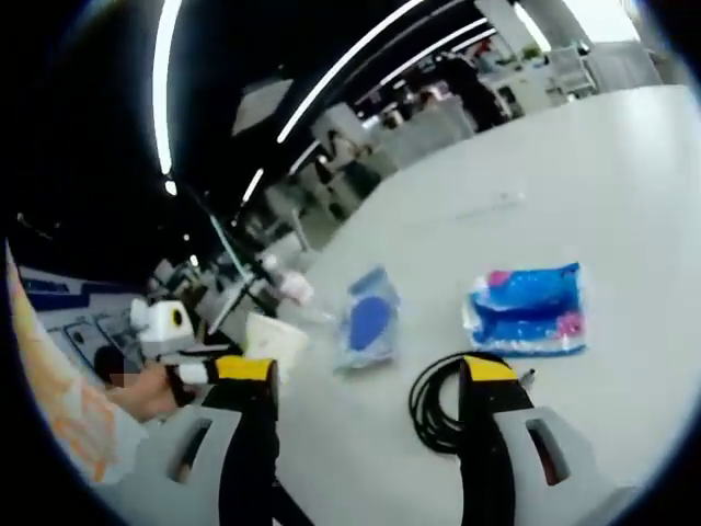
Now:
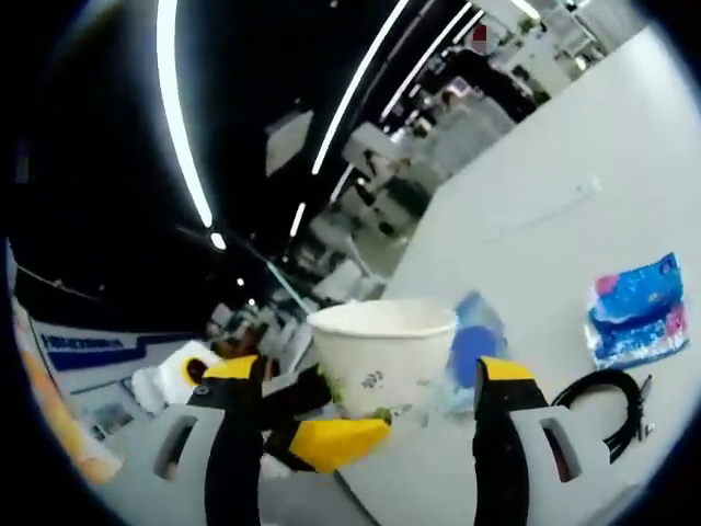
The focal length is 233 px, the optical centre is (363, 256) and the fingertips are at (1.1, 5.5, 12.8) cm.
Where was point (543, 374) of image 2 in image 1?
[422, 346]
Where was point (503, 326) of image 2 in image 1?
[398, 299]
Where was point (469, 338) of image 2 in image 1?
[368, 307]
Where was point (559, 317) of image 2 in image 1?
[446, 297]
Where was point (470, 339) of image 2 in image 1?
[369, 308]
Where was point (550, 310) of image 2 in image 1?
[442, 292]
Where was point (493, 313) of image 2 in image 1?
[392, 288]
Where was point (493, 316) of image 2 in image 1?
[391, 290]
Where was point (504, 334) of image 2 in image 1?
[397, 307]
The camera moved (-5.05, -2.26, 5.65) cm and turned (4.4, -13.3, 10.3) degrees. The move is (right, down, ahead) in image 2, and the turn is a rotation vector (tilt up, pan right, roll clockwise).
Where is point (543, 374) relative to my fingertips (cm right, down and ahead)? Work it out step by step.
Same point in image 1: (422, 346)
Lens distortion: too large to triangulate
Depth by eye ≈ 18.0 cm
Right of the camera ≈ 20.7 cm
Down from the camera ≈ 13.6 cm
From the fingertips = (right, down, depth) − fingertips = (20.7, 13.6, 18.0) − (1.1, 5.5, 12.8) = (19.6, 8.1, 5.2) cm
Would the fingertips close on that exact spot? no
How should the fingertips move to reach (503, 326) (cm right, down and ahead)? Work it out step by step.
Same point in image 1: (398, 299)
Lens distortion: too large to triangulate
Depth by eye ≈ 28.2 cm
Right of the camera ≈ 20.2 cm
Down from the camera ≈ 10.1 cm
From the fingertips = (right, down, depth) − fingertips = (20.2, 10.1, 28.2) − (1.1, 5.5, 12.8) = (19.1, 4.6, 15.4) cm
Would the fingertips close on that exact spot? no
